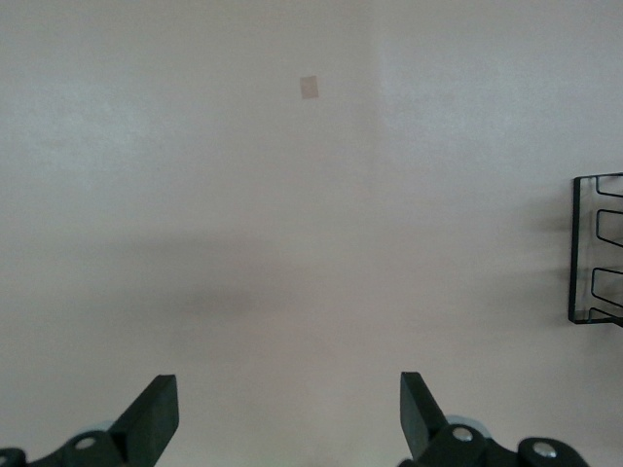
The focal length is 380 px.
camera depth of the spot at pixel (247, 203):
56.4 cm.
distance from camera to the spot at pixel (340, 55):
52.2 cm.
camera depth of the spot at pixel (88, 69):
53.4 cm.
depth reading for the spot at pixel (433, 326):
59.1 cm.
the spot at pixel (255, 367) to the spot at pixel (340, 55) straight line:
49.0 cm.
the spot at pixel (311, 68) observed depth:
52.6 cm.
